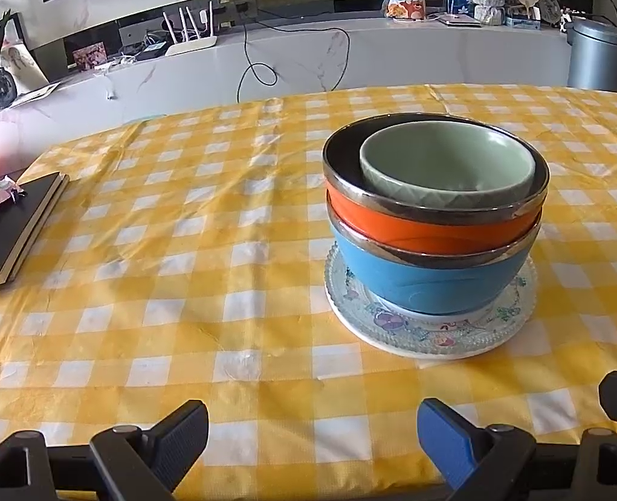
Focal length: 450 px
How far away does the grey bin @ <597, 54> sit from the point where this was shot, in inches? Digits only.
53.1
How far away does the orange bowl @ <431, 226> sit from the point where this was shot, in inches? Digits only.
8.3
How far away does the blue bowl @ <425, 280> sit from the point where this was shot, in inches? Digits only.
9.0
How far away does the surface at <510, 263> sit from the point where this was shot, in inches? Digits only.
9.0
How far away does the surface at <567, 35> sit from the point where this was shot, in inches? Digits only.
58.4
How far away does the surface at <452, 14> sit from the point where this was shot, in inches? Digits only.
66.0
